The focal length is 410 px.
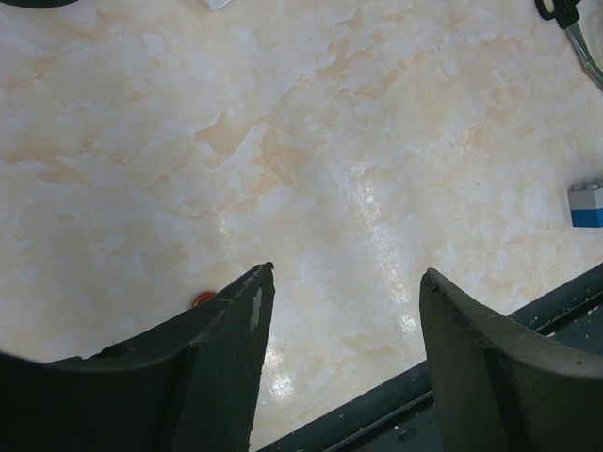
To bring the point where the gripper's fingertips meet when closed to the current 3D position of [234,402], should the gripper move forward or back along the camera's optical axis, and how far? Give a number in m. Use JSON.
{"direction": "back", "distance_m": 0.047}

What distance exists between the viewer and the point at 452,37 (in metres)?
0.36

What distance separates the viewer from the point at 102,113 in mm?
300

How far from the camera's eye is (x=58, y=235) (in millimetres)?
295

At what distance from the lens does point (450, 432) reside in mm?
100

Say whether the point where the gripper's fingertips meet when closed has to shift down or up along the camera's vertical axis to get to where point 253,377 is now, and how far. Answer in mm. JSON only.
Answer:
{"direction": "down", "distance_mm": 26}

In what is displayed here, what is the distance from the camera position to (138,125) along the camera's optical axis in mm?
306

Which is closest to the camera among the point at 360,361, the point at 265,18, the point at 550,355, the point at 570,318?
the point at 550,355

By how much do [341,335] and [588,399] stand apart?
310 millimetres

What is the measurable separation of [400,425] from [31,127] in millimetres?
370

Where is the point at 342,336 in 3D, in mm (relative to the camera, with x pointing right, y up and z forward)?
(35, -94, 344)

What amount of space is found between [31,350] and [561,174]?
1.586ft

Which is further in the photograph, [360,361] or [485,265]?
[485,265]

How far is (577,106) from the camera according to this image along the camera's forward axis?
401mm

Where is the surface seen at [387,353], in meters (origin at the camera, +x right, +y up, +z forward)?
(0.077, -0.113, 0.354)

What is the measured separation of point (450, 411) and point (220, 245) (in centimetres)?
24.4

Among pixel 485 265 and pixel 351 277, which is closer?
pixel 351 277

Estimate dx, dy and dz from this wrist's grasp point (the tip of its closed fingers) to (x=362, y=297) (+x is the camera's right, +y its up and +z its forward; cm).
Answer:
(3.7, -4.2, 20.0)

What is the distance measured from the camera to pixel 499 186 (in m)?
0.38

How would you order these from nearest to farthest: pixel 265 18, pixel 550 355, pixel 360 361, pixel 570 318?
1. pixel 550 355
2. pixel 265 18
3. pixel 360 361
4. pixel 570 318

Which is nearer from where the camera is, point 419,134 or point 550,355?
point 550,355

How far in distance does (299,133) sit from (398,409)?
10.26 inches

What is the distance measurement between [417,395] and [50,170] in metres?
0.35

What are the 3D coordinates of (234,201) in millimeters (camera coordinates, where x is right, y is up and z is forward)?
(-51, 19, 322)

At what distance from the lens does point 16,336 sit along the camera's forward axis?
0.953 feet

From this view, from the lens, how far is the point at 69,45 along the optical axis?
0.29 m

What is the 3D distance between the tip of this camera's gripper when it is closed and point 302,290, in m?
0.19
